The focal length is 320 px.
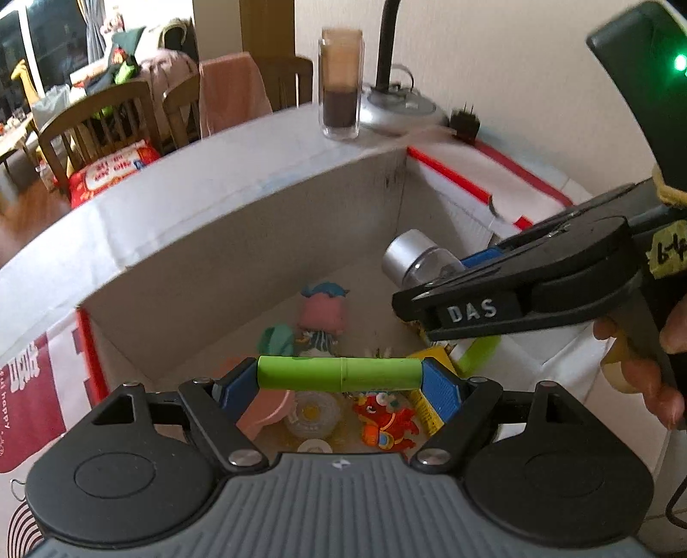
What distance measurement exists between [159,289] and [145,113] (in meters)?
1.072

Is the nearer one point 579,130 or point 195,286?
point 195,286

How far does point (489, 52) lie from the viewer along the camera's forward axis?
45.9 cm

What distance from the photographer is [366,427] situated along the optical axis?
0.196 metres

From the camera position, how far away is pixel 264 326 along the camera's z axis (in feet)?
0.844

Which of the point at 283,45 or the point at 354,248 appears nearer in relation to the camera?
the point at 354,248

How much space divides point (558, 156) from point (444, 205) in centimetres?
45.3

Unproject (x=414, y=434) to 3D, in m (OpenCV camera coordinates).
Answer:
(0.050, 0.098, 0.193)

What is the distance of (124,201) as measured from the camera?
371 mm

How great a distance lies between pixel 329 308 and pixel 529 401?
0.173 meters

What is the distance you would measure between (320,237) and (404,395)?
5.42 inches

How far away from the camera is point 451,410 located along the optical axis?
0.101 m

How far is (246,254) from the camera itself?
21.5 cm

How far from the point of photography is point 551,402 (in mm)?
76

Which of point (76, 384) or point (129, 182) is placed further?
point (129, 182)

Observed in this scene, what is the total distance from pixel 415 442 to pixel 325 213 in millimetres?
179

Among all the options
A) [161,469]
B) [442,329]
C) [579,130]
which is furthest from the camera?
[579,130]

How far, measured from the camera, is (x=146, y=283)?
0.558 ft

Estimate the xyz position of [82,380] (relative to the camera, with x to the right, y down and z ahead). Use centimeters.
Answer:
(-24.3, 9.0, 22.2)

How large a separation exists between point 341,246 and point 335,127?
0.876 ft

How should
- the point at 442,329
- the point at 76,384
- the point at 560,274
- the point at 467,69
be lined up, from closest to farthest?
the point at 560,274 < the point at 442,329 < the point at 76,384 < the point at 467,69

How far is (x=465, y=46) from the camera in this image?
488 mm

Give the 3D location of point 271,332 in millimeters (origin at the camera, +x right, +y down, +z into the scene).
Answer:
(-49, 34, 230)
